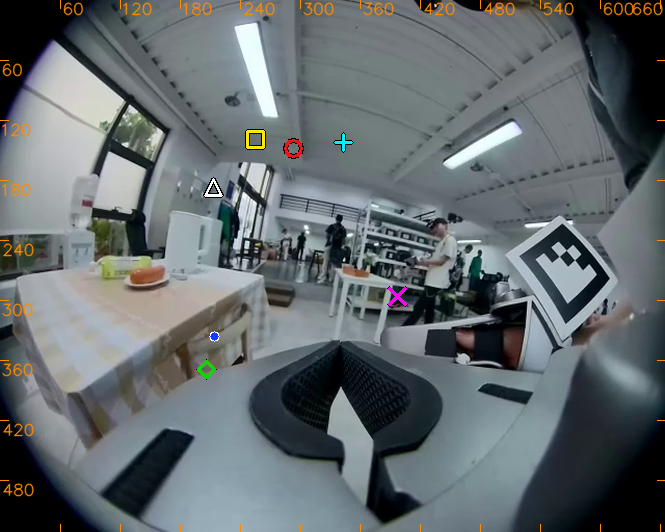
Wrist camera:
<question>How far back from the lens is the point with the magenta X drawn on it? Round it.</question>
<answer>337 cm.</answer>
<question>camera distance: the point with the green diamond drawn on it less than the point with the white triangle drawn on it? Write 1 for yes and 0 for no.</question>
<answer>1</answer>
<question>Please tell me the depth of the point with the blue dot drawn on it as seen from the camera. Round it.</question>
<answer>35 cm.</answer>
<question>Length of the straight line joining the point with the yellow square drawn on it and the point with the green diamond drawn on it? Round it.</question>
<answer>363 cm.</answer>
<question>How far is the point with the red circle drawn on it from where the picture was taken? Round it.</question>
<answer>262 cm.</answer>
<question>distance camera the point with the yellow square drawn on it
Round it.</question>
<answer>237 cm.</answer>
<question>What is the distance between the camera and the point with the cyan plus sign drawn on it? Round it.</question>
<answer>236 cm.</answer>
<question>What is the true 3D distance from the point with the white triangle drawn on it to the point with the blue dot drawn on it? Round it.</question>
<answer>326 cm.</answer>
